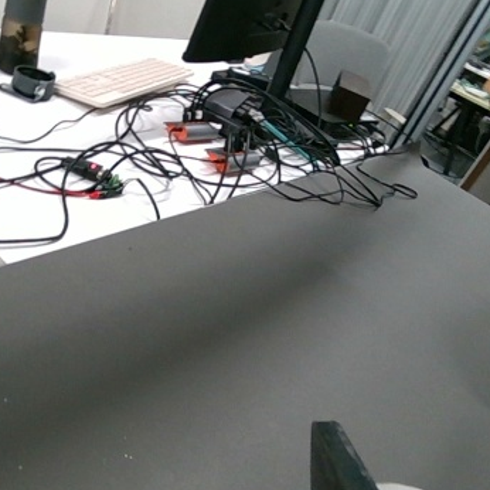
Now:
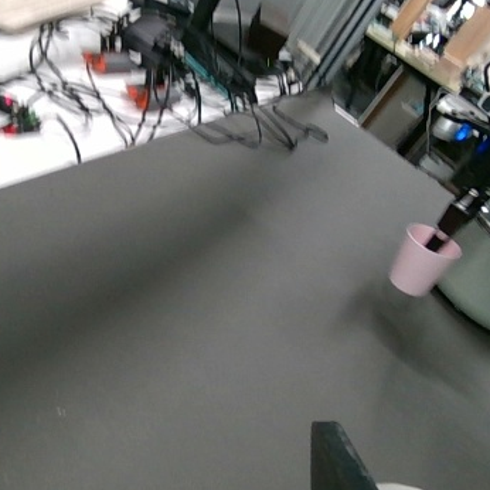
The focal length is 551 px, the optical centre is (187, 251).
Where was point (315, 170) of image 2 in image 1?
[402, 226]
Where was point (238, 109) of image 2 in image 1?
[320, 169]
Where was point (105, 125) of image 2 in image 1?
[185, 186]
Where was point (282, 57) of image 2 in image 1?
[365, 118]
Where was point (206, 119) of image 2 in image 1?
[285, 178]
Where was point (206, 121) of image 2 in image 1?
[285, 180]
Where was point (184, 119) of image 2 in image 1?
[264, 179]
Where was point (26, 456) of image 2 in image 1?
out of view
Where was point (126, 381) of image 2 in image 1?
[196, 429]
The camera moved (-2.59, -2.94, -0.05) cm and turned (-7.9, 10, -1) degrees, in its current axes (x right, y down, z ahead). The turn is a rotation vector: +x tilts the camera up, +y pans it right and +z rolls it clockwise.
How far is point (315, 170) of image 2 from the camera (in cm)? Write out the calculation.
In image 1: (402, 226)
Lens distortion: small
Without the rotation = (402, 226) rotated by (7.9, -10, 1) degrees = (301, 155)
Shift in y = 155 − 170 = -15 px
Pixels from centre = 155 − 251 = -96 px
Depth = (focal length × move down − pixels from centre × move ahead) ÷ shift = (551 × (-2.94) − (-96) × (-0.05)) ÷ (-15) = (-1619.94 − 4.8) ÷ (-15) = -1624.74 ÷ (-15) = 108.3 cm
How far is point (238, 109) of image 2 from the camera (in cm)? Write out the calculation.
In image 1: (320, 169)
Lens distortion: small
Without the rotation = (320, 169) rotated by (7.9, -10, 1) degrees = (226, 94)
Shift in y = 94 − 109 = -15 px
Pixels from centre = 94 − 251 = -157 px
Depth = (focal length × move down − pixels from centre × move ahead) ÷ shift = (551 × (-2.94) − (-157) × (-0.05)) ÷ (-15) = (-1619.94 − 7.85) ÷ (-15) = -1627.79 ÷ (-15) = 108.5 cm
